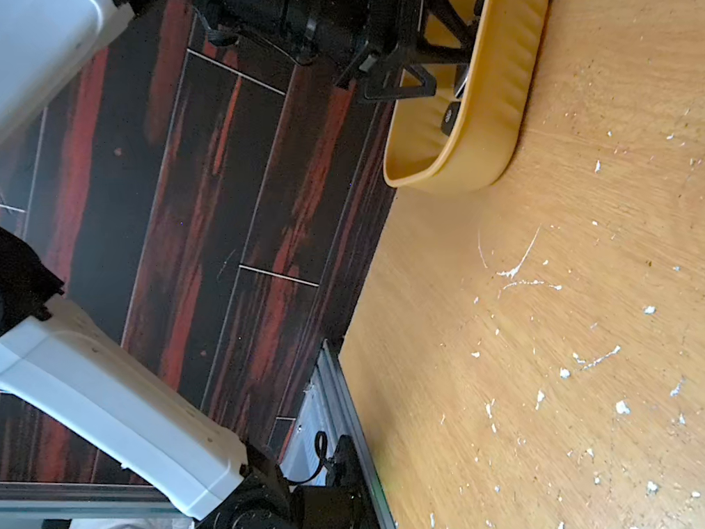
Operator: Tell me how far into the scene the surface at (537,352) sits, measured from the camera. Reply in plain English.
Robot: 0.300 m or so.
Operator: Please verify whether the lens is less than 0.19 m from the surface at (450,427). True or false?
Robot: false
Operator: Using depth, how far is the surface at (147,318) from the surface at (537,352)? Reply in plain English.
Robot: I'd say 0.575 m.
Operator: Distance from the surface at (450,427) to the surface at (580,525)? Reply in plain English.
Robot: Best guess: 0.157 m.
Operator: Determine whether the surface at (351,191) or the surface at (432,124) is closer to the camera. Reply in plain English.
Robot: Looks like the surface at (432,124).
